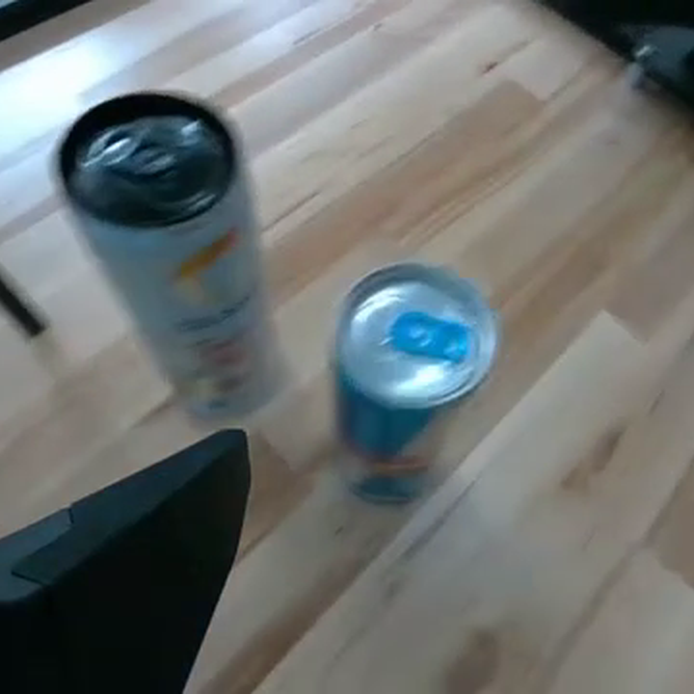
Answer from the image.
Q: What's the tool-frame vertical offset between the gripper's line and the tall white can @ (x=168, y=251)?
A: 2.0 centimetres up
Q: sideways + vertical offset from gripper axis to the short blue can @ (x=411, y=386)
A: 1.7 centimetres left; 2.1 centimetres down
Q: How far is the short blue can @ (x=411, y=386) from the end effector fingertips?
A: 8.8 centimetres
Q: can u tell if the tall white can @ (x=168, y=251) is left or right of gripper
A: left
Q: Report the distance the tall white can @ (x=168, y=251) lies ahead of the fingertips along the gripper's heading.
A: 9.1 centimetres
